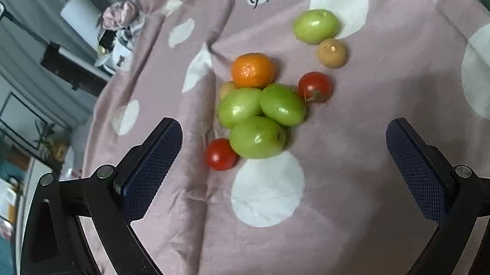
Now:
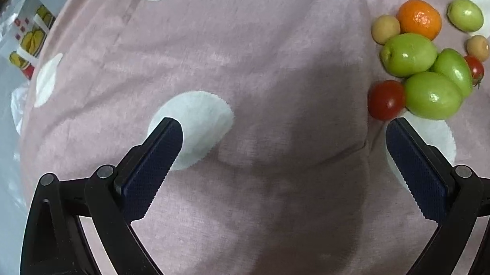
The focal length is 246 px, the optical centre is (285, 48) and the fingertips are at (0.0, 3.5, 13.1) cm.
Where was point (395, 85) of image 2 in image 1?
[220, 141]
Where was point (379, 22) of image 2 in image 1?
[221, 92]
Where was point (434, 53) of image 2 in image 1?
[253, 98]
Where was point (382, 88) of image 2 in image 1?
[210, 148]
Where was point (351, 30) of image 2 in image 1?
[191, 113]
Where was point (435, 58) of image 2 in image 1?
[255, 102]
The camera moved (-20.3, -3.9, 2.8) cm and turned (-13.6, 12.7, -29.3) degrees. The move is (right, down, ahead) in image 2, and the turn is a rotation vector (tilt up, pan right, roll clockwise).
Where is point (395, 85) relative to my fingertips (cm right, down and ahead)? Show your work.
Match in image 1: (220, 141)
Lens distortion: too large to triangulate
Depth by eye ≈ 16.2 cm
Right of the camera ≈ 7.9 cm
Down from the camera ≈ 2.6 cm
Offset = (right, down, depth) - fingertips = (7.9, 2.6, 16.2) - (0.0, 3.5, 13.1) = (7.9, -0.9, 3.1) cm
Would closing now pinch that exact spot? no
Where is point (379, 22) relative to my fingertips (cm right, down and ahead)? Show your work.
Match in image 1: (221, 92)
Lens distortion: small
Corrected for the turn = (221, 92) rotated by (13.6, -12.7, 29.3) degrees = (160, -18)
Parallax in x = 160 - 379 = -219 px
Pixels from centre = 160 - 285 = -125 px
Depth = (focal length × move right - pixels from centre × move ahead) / parallax = (246 × (-20.3) - (-125) × 2.8) / (-219) = (-4993.8 - (-350)) / (-219) = -4643.8 / (-219) = 21.2 cm
Right of the camera ≈ 8.6 cm
Down from the camera ≈ -2.4 cm
Offset = (right, down, depth) - fingertips = (8.6, -2.4, 21.2) - (0.0, 3.5, 13.1) = (8.6, -5.9, 8.1) cm
Would closing now pinch that exact spot? no
